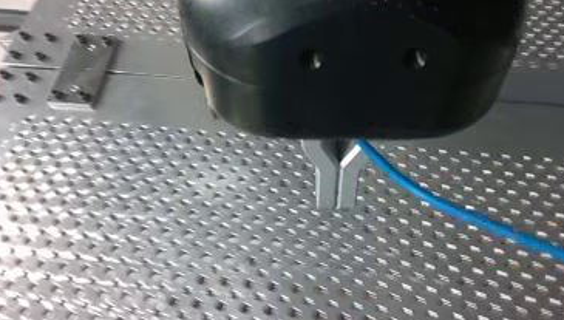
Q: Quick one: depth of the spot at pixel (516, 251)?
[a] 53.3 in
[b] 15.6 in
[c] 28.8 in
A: b
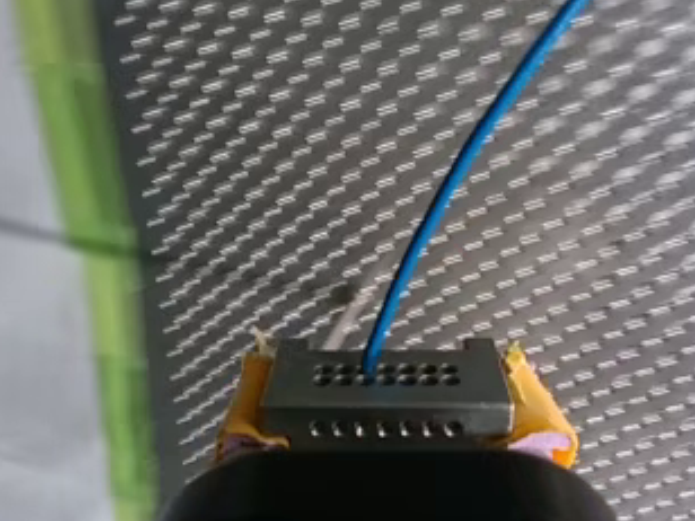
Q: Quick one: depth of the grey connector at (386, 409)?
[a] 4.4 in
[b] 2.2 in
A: a
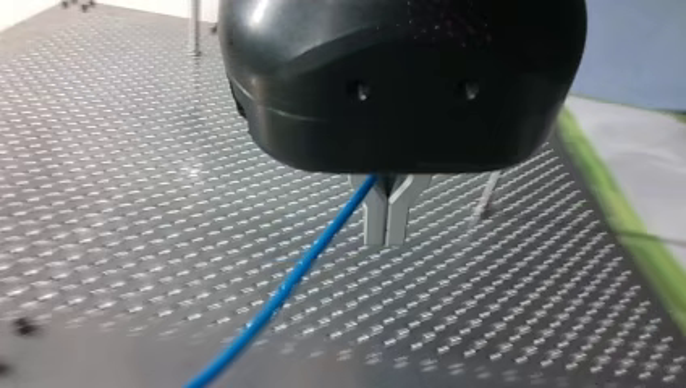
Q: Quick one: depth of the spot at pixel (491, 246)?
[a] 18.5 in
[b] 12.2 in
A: a
